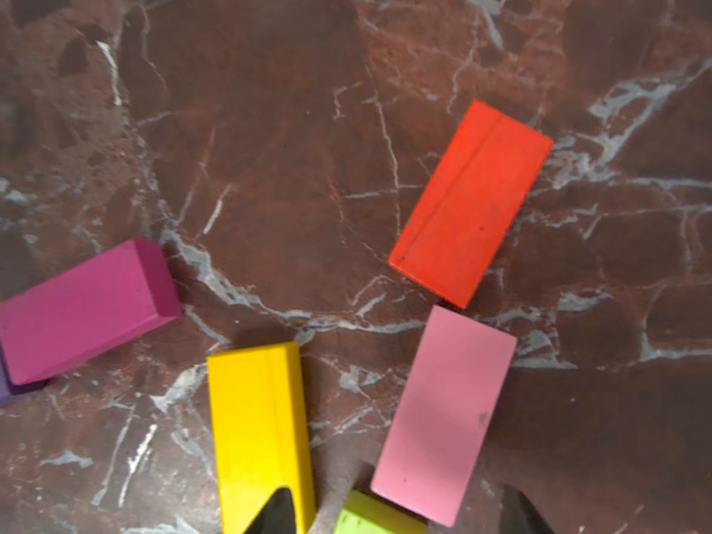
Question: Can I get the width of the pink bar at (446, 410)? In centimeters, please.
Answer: 3 cm

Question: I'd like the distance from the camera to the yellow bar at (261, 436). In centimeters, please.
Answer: 14 cm

